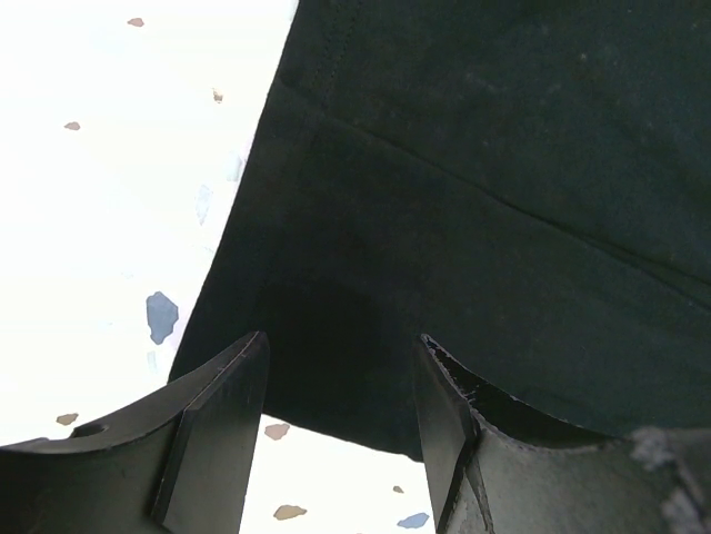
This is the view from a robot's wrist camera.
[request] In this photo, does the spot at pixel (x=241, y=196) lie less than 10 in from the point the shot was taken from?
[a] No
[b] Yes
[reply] b
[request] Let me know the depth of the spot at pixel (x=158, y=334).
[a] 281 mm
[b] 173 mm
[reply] b
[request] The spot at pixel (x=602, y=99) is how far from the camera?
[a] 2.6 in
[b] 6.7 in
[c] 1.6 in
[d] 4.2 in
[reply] b
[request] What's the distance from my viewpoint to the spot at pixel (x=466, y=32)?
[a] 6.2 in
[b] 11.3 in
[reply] a
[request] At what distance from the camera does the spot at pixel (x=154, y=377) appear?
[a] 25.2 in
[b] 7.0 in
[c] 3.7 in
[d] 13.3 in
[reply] b
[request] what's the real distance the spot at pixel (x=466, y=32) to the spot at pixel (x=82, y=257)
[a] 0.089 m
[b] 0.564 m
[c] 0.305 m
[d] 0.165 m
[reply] d
